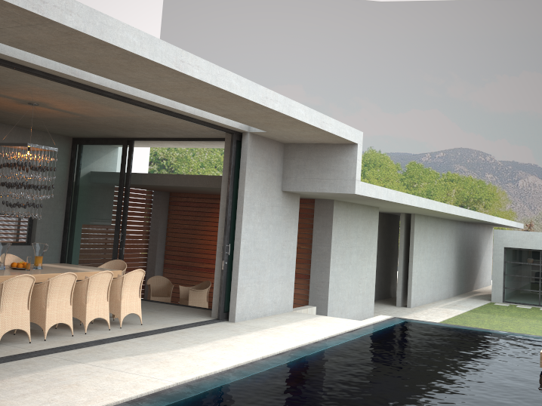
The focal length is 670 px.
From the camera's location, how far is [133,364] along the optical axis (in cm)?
781

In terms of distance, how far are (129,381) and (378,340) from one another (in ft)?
16.1

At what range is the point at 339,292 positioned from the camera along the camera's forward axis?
1578 centimetres

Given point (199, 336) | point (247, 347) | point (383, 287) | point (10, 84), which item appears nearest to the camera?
point (10, 84)

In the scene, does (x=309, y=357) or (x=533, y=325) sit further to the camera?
(x=533, y=325)

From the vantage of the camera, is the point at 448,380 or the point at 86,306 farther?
the point at 86,306

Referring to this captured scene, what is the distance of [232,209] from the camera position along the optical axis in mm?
11652

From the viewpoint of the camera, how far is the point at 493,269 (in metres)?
26.1

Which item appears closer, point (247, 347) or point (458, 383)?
point (458, 383)

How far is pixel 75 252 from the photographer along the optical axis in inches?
560

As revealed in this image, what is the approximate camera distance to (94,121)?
38.2 feet

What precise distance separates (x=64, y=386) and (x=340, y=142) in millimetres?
7013

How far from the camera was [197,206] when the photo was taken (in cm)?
1733

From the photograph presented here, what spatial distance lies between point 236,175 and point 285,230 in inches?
75.2

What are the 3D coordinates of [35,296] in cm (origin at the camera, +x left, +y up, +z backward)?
(305, -121, -876)

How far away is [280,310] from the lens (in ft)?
42.8

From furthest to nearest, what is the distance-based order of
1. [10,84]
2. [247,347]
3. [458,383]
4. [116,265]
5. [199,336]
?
[116,265], [199,336], [247,347], [10,84], [458,383]

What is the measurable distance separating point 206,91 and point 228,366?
331cm

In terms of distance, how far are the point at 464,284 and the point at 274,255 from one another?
726 inches

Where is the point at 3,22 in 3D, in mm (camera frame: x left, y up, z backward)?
(2306, 1556, -5636)

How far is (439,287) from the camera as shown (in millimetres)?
24879

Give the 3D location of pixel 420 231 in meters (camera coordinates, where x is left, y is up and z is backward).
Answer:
(-4.91, -0.92, -22.13)

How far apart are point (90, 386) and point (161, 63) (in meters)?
3.30
